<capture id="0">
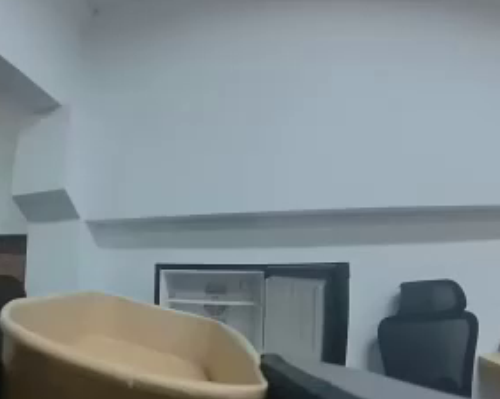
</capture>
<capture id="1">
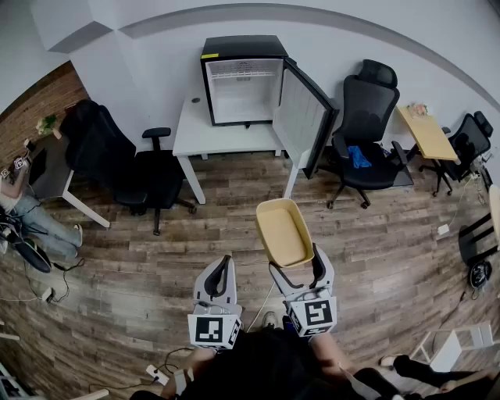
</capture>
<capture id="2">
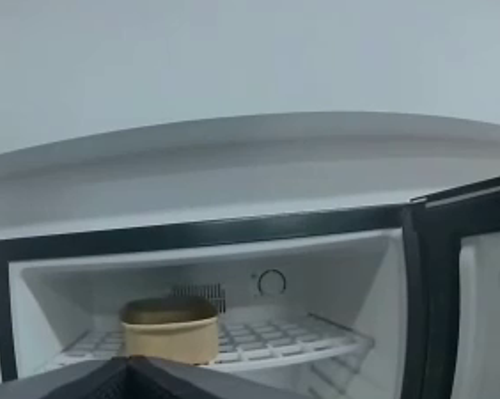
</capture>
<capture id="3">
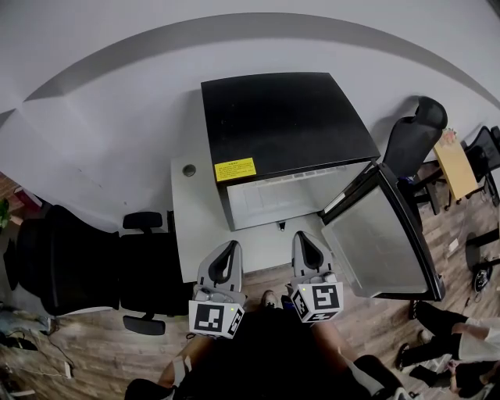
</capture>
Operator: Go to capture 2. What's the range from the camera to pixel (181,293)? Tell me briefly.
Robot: Around 1.3 feet.
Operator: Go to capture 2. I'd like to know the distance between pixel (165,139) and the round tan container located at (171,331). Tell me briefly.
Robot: Best guess: 1.5 feet.
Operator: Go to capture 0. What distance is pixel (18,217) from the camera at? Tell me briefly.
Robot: Approximately 4.1 feet.
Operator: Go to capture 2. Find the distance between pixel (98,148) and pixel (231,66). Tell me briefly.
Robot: It comes to 1.2 feet.
